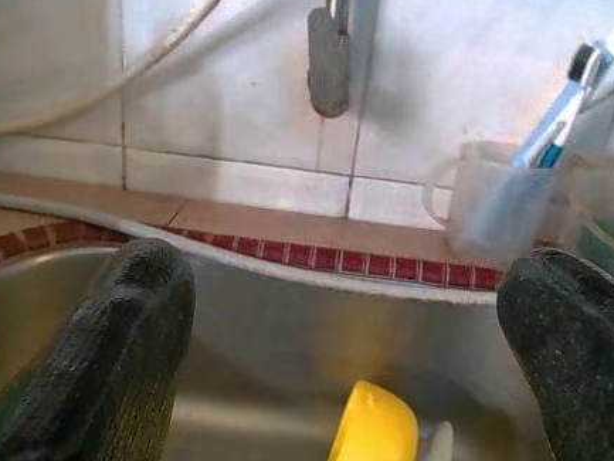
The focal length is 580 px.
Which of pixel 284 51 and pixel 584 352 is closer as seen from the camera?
pixel 584 352

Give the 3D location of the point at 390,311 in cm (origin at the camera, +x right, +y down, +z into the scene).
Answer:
(5.8, 5.6, 40.1)

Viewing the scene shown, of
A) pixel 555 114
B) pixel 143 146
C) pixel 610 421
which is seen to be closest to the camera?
pixel 610 421

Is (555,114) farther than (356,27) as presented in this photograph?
No

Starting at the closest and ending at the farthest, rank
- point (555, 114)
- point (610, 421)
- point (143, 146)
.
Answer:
point (610, 421) < point (555, 114) < point (143, 146)

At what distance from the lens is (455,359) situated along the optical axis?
1.347 feet

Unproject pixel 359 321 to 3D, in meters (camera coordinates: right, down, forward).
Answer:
(0.037, 0.064, 0.407)

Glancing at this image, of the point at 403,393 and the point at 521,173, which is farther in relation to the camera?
the point at 403,393

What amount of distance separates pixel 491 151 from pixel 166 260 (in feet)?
1.188

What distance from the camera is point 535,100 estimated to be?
42.6cm

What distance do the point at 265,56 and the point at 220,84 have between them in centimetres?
4.1

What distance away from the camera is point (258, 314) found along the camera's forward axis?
413 millimetres

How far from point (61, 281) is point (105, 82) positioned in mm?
159

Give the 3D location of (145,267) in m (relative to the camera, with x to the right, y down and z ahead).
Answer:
(-0.025, 0.006, 0.090)

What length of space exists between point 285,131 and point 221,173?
0.207 feet

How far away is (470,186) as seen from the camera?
404mm

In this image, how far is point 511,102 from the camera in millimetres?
429

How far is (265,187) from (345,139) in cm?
7.5

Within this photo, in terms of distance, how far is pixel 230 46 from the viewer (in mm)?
427

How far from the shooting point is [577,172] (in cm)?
37.0

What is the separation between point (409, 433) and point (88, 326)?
12.31 inches

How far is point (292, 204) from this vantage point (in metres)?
0.472

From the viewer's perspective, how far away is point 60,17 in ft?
1.402
